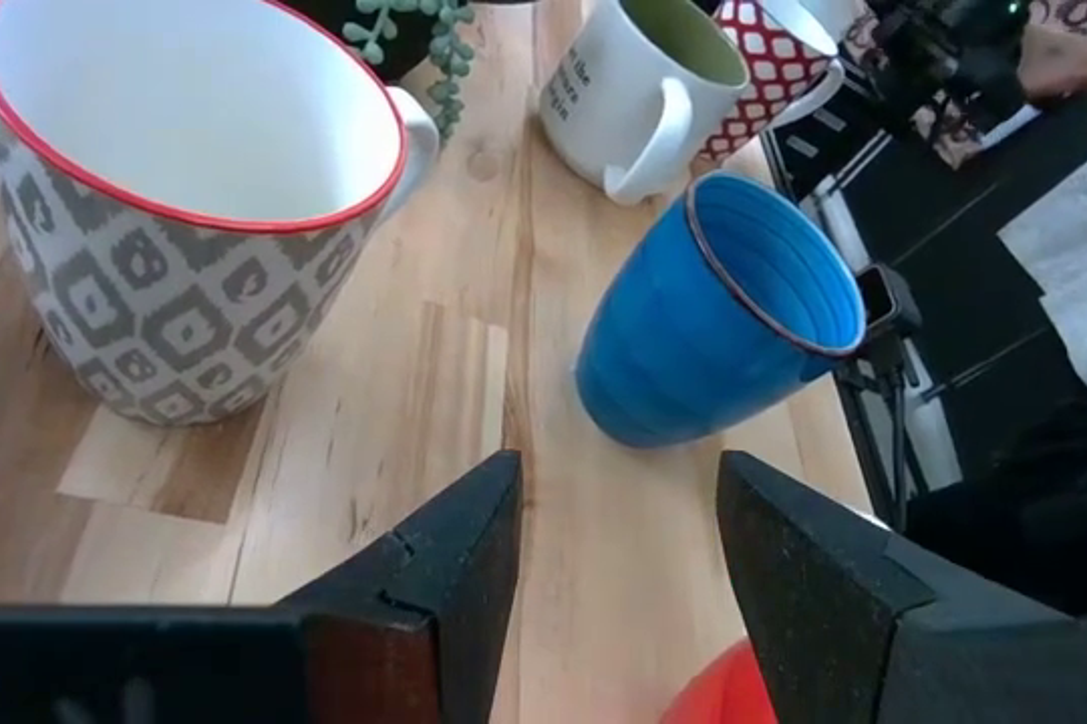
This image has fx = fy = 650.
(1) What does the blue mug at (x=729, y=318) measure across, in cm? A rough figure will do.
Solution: 8
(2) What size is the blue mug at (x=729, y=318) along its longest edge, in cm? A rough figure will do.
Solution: 12
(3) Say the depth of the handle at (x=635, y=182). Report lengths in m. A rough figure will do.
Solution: 0.35
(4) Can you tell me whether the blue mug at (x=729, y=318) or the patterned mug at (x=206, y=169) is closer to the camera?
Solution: patterned mug
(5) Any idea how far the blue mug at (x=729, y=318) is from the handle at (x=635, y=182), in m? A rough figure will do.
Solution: 0.16
